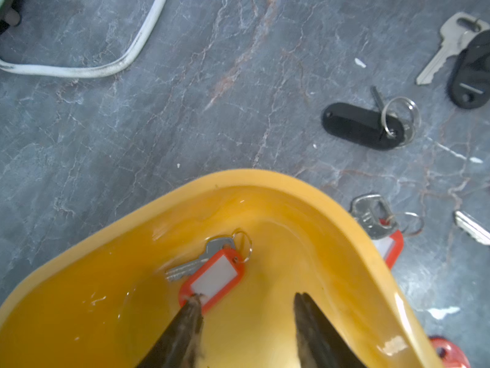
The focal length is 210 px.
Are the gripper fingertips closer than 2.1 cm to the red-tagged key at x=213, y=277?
No.

